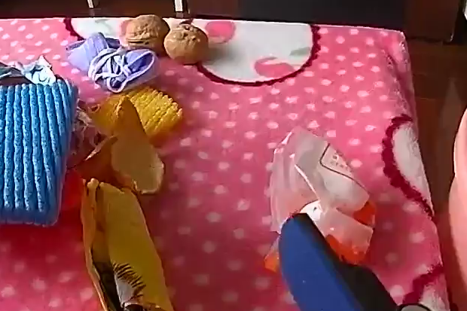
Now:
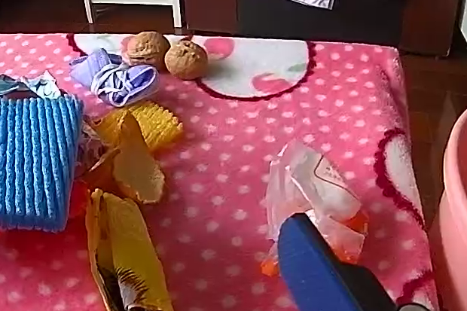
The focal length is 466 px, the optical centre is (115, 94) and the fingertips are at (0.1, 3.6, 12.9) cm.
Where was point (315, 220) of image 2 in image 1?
[319, 215]
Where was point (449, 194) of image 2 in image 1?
[459, 184]
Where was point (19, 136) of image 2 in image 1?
[9, 124]
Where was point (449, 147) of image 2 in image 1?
[459, 135]
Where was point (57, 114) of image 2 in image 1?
[50, 100]
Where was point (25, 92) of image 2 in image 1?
[17, 79]
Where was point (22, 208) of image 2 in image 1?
[11, 202]
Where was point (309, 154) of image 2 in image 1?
[314, 142]
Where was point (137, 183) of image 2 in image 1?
[135, 172]
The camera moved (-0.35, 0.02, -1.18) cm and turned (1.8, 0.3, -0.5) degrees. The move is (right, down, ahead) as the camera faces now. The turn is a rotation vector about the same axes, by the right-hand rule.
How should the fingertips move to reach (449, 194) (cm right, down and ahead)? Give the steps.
In image 1: (459, 184)
Lens distortion: too large to triangulate
Estimated depth: about 19.9 cm
Right of the camera: about 18.0 cm
Down from the camera: about 5.4 cm
From the fingertips = (right, down, depth) - fingertips = (18.0, 5.4, 19.9) - (0.1, 3.6, 12.9) = (17.9, 1.8, 7.0) cm
Between the fingers? no
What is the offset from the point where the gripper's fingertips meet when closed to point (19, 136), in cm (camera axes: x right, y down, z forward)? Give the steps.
In image 1: (9, 124)
Lens distortion: small
Corrected for the turn = (9, 124) rotated by (-1.8, -0.3, 0.5) degrees = (6, 138)
Shift in x = 6 - 19 = -13 px
Pixels from centre = 6 - 115 = -109 px
Depth = (focal length * move right - pixels from centre * move ahead) / shift = (466 * (-0.35) - (-109) * (-1.18)) / (-13) = (-163.1 - 128.62) / (-13) = -291.72 / (-13) = 22.4 cm
Right of the camera = (x - centre x) * depth / focal length = (19 - 115) * 22.4 / 466 = -4.6 cm
Down from the camera = (y - centre y) * depth / focal length = (136 - 94) * 22.4 / 466 = 2.0 cm
From the fingertips = (right, down, depth) - fingertips = (-4.6, 2.0, 22.4) - (0.1, 3.6, 12.9) = (-4.7, -1.6, 9.5) cm
Between the fingers? no
